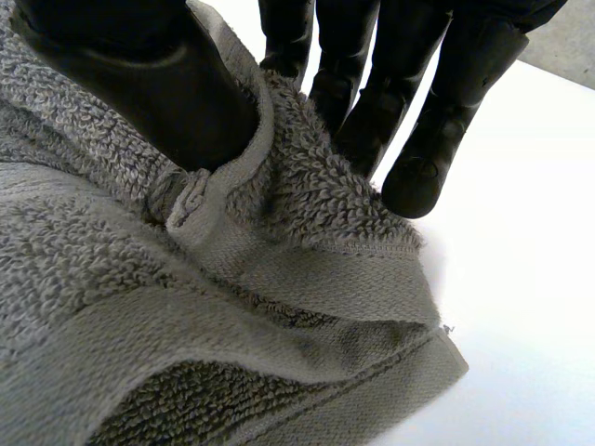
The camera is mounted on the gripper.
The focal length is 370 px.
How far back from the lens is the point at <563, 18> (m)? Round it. 0.51
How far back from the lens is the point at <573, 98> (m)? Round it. 0.48
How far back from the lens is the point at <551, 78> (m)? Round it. 0.52
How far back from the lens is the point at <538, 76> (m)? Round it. 0.52
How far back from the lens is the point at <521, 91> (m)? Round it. 0.47
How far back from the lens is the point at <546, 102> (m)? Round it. 0.45
